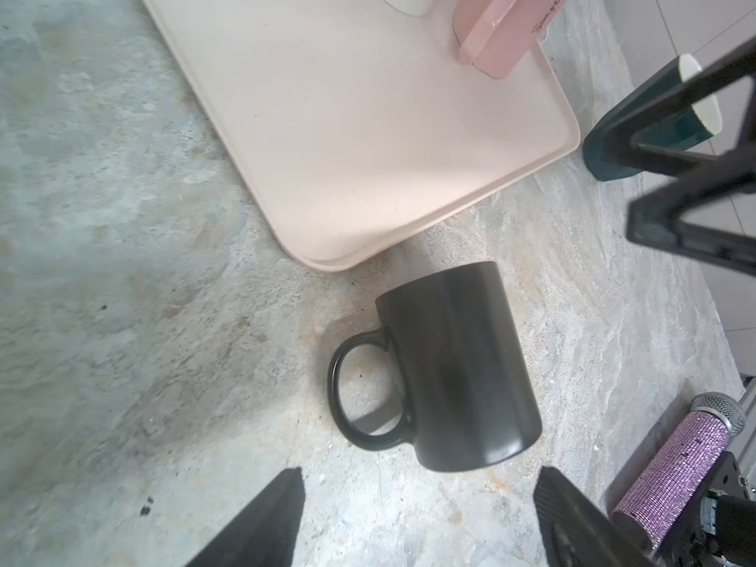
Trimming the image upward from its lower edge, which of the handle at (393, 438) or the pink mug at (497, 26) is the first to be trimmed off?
the handle

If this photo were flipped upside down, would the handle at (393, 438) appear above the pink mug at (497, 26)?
yes

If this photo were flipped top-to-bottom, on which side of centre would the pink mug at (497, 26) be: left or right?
right

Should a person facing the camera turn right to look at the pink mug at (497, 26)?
no

